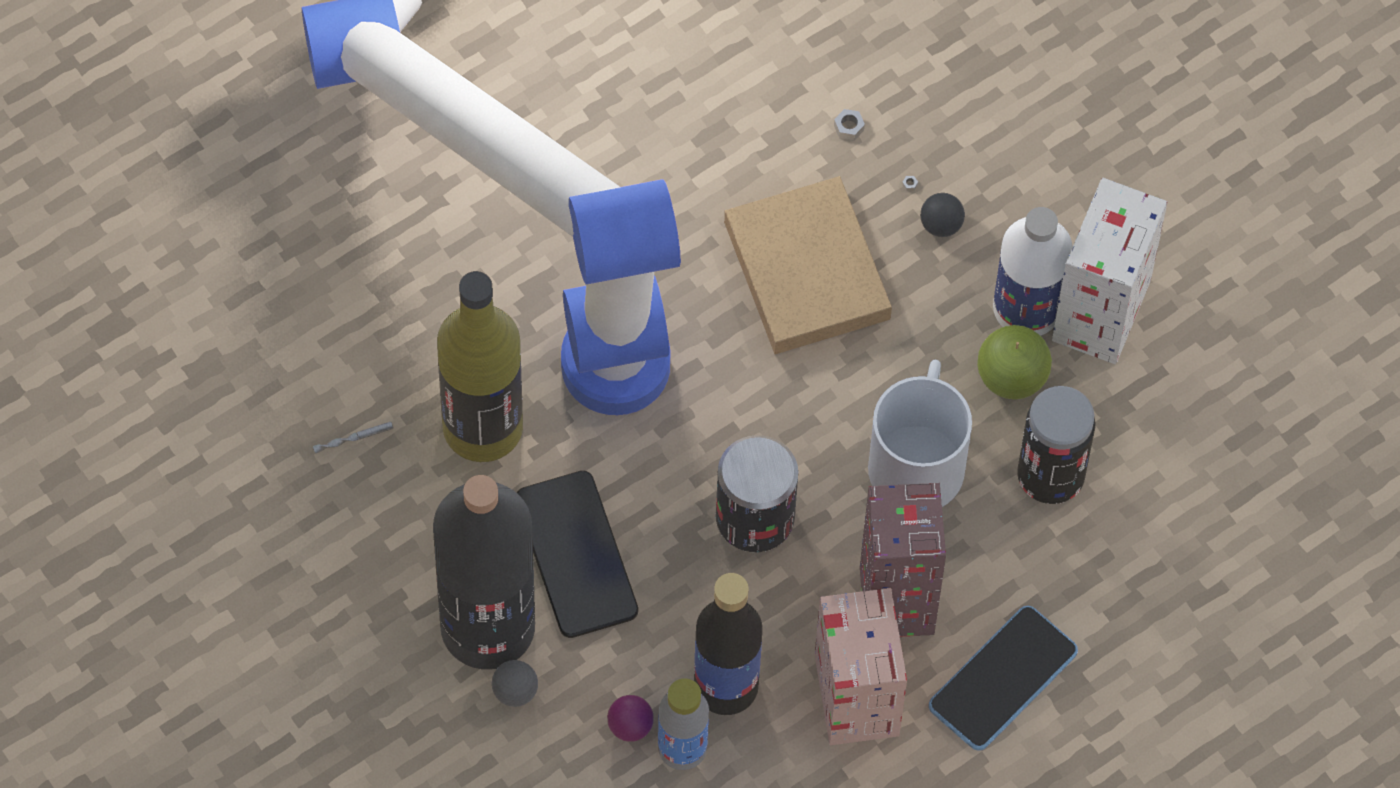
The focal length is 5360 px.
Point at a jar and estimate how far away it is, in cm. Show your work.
Position in the image: (1056, 445)
Opposite edges: (1023, 438), (1090, 451)
Size in the image = √((1090 - 1023)² + (451 - 438)²) = 68 px
Real size ≈ 6.2 cm
Distance = focal length × real size / size in the image = 5360 × 6.2 / 68 = 488.7 cm
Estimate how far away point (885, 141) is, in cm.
517.4
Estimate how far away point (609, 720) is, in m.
4.888
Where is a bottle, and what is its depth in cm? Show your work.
Position in the image: (480, 375)
Opposite edges: (438, 368), (520, 364)
Size in the image = √((520 - 438)² + (368 - 364)²) = 82 px
Real size ≈ 7.5 cm
Distance = focal length × real size / size in the image = 5360 × 7.5 / 82 = 490.2 cm
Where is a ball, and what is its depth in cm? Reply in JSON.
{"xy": [942, 214], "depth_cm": 509.6}
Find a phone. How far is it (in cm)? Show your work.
Position in the image: (1003, 678)
Opposite edges: (951, 729), (1054, 626)
Size in the image = √((1054 - 951)² + (729 - 626)²) = 146 px
Real size ≈ 14.0 cm
Distance = focal length × real size / size in the image = 5360 × 14.0 / 146 = 514.0 cm
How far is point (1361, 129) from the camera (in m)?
5.188
